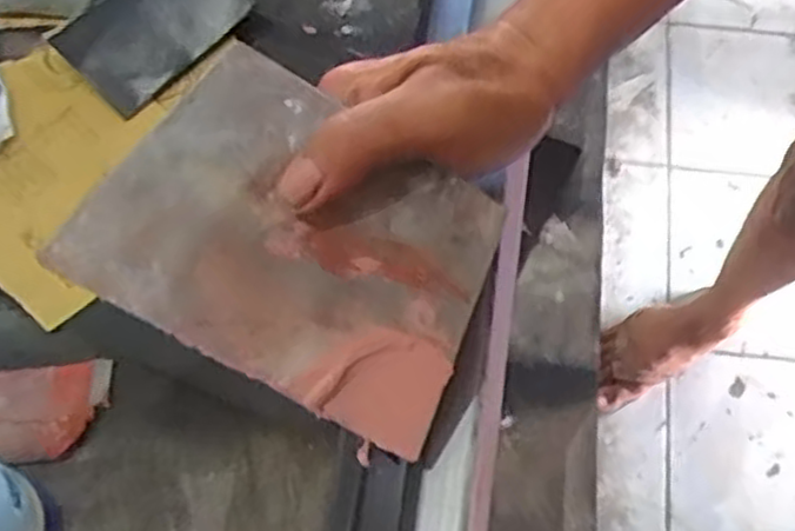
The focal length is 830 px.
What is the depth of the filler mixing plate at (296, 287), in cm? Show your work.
Edges: (66, 221), (430, 434)
Physical span ≈ 14.8 cm
Apparent span = √((430 − 66)² + (434 − 221)²) = 422 px
Depth = focal length × physical span ÷ apparent span = 830 × 14.8 ÷ 422 = 29.1 cm
